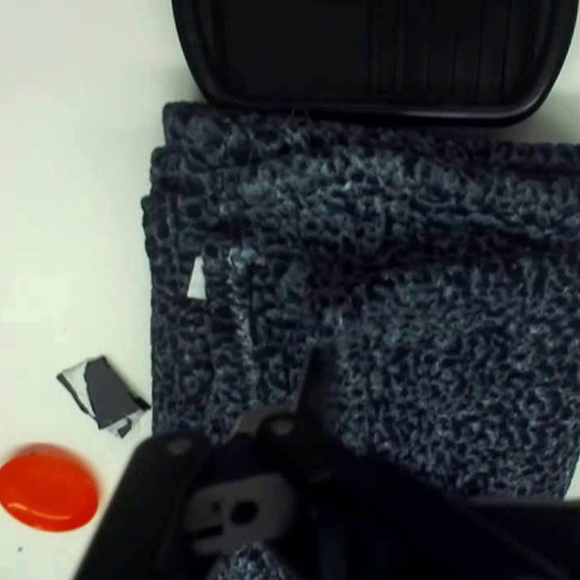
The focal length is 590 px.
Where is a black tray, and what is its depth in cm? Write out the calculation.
Pixel: (428, 61)
Endpoints: (188, 62), (562, 62)
Apparent span = 562 - 188 = 374 px
Physical span ≈ 25.2 cm
Distance from the camera = focal length * physical span / apparent span = 590 * 25.2 / 374 = 39.8 cm
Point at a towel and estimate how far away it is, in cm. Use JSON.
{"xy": [410, 248], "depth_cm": 37.0}
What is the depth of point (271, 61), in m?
0.42
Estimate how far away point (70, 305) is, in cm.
49.7
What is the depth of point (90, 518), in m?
0.57
